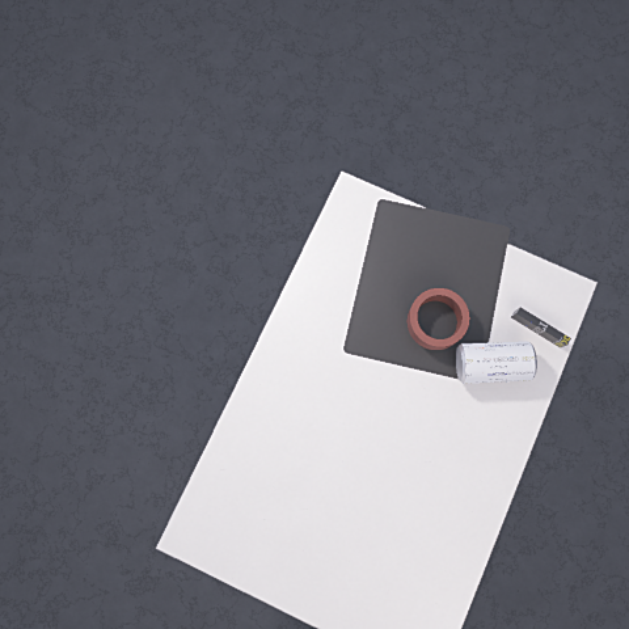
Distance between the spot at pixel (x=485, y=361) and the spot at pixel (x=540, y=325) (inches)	5
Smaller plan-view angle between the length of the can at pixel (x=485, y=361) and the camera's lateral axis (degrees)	2
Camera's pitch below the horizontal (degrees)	79
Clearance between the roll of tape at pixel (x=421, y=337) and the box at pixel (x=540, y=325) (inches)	3
